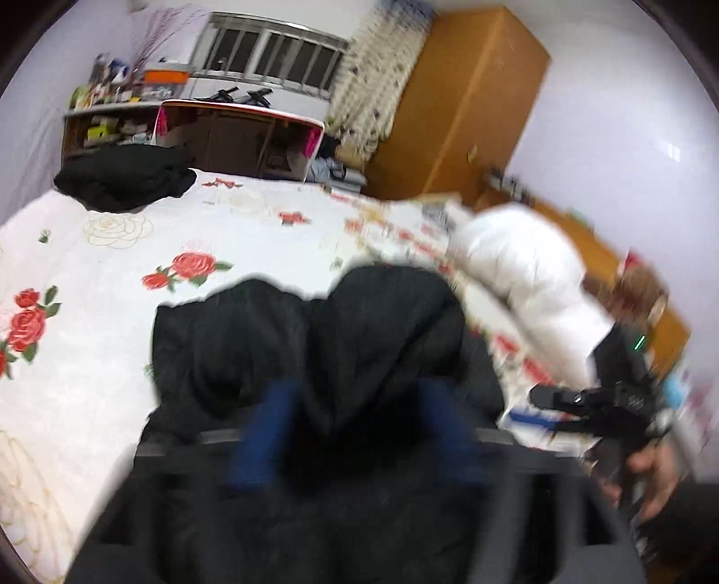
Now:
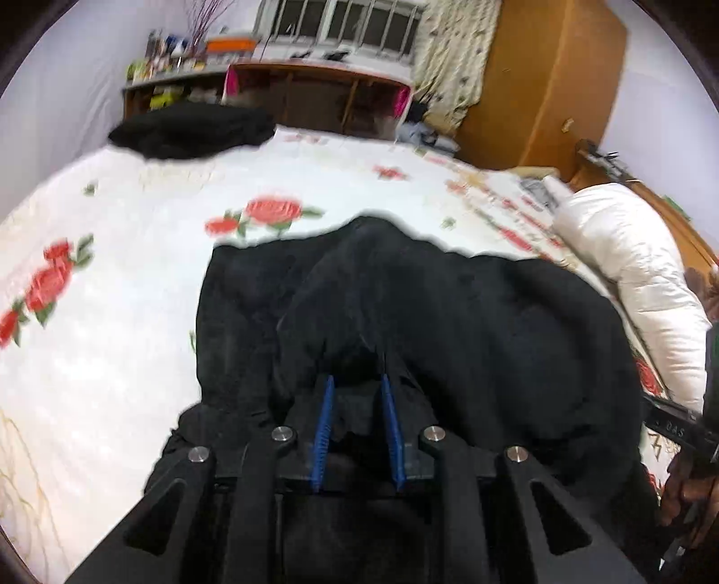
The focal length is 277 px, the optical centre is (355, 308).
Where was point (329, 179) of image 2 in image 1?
[238, 230]
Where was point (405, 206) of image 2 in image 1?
[300, 252]
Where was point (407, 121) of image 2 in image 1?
[317, 158]
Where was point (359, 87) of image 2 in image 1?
[276, 126]
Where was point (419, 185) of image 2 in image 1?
[318, 227]
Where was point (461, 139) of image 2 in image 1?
[370, 171]
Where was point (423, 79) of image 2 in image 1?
[339, 114]
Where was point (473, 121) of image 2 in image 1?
[383, 153]
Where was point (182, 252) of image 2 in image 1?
[128, 303]
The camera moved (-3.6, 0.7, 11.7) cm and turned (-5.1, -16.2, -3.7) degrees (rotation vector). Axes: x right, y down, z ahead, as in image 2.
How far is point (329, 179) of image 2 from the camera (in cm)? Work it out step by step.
Match in image 1: (238, 230)
Lens distortion: too large to triangulate
Depth ≈ 51.0 cm
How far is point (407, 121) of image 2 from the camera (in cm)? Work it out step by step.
Match in image 1: (317, 158)
Lens distortion: too large to triangulate
Depth ≈ 131.9 cm
